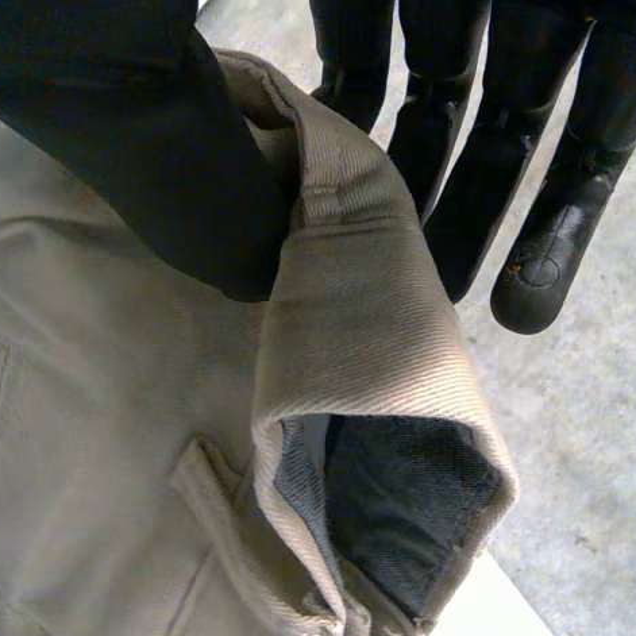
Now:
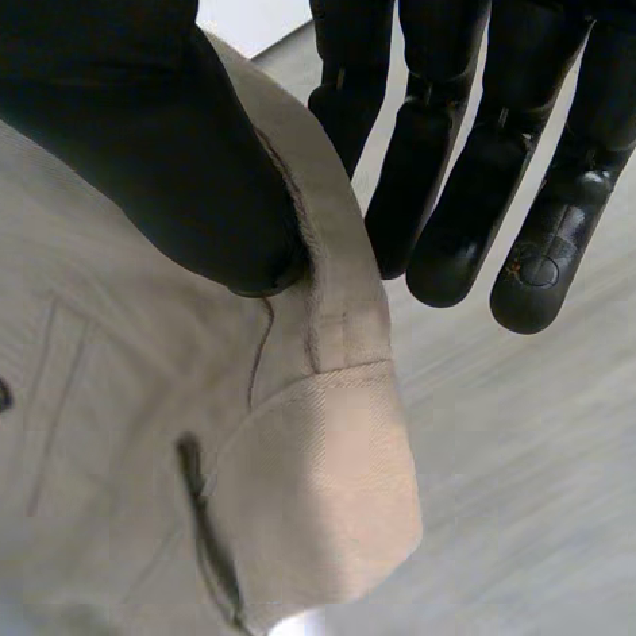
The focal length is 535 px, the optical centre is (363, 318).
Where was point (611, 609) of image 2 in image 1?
[616, 360]
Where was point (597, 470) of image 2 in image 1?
[593, 265]
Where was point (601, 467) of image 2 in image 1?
[596, 262]
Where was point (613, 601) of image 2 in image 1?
[617, 354]
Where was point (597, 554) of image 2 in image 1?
[601, 325]
